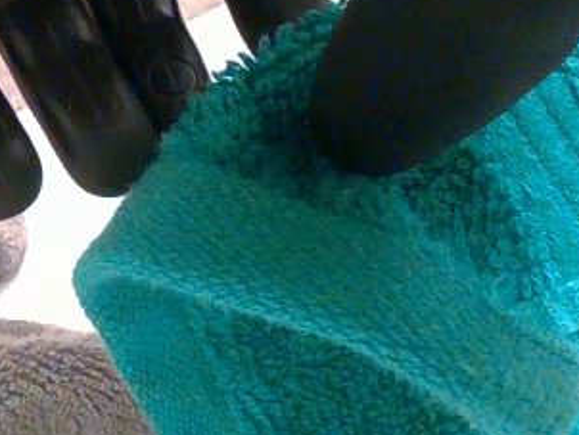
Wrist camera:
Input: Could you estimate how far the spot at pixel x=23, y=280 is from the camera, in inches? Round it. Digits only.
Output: 15
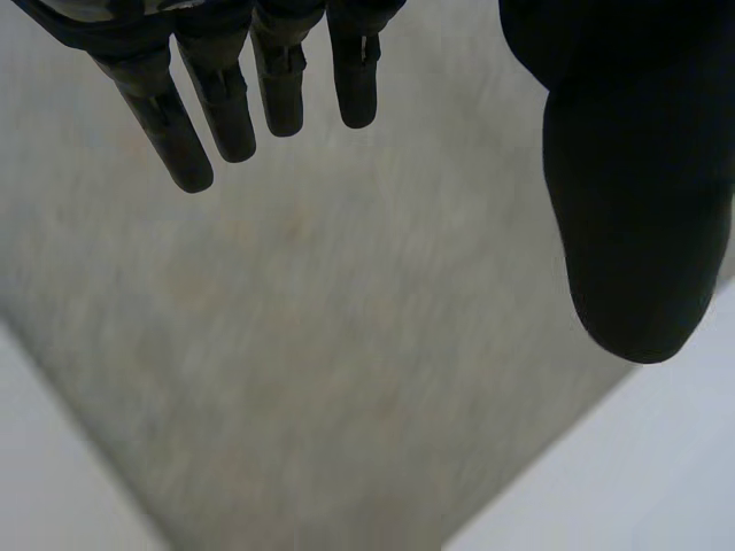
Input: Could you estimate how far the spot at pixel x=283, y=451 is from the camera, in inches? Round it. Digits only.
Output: 20
